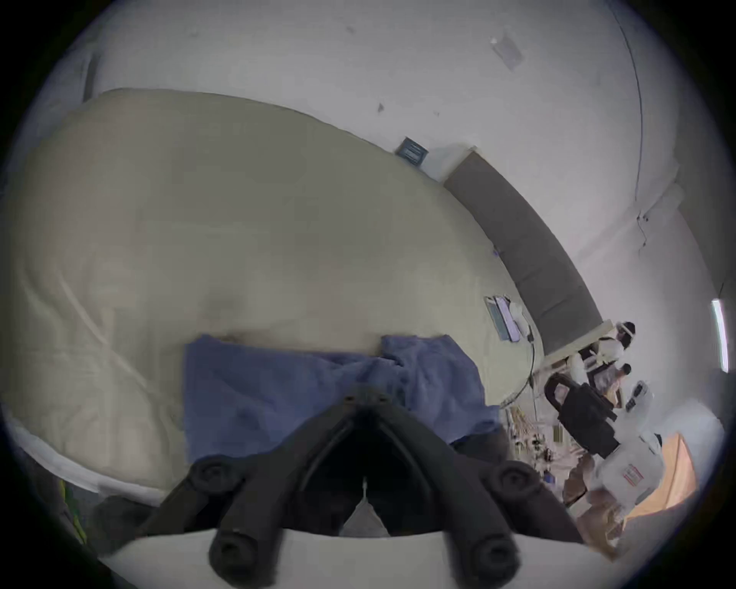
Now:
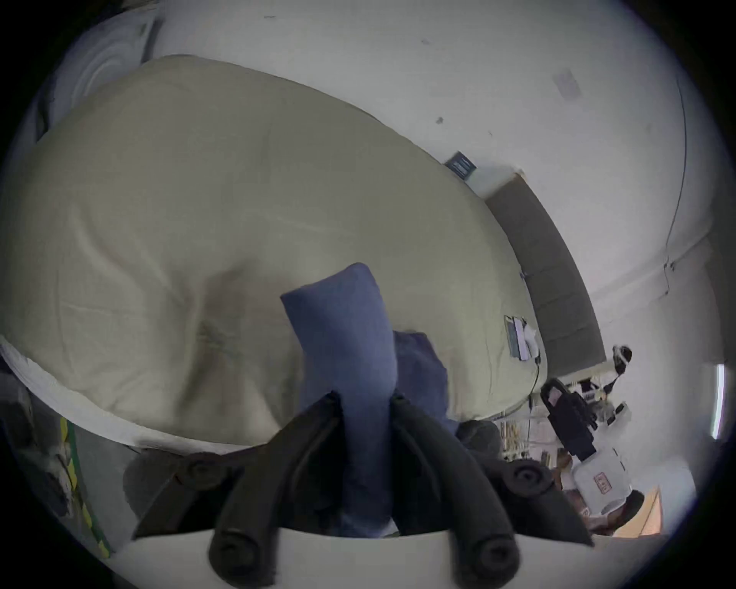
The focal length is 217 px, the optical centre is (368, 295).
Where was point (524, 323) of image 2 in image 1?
[508, 302]
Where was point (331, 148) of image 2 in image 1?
[259, 151]
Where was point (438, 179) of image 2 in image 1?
[391, 170]
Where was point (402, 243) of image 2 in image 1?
[348, 236]
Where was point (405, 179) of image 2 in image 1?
[349, 171]
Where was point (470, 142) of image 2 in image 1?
[417, 125]
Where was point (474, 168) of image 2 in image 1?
[426, 152]
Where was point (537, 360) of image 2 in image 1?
[530, 338]
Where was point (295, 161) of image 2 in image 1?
[216, 169]
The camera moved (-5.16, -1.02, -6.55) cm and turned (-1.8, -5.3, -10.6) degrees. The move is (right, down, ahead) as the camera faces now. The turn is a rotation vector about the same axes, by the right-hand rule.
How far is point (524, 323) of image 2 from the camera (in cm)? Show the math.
In image 1: (508, 302)
Lens distortion: too large to triangulate
Depth by eye ≈ 71.3 cm
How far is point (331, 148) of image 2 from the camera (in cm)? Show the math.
In image 1: (259, 151)
Lens distortion: too large to triangulate
Depth by eye ≈ 44.4 cm
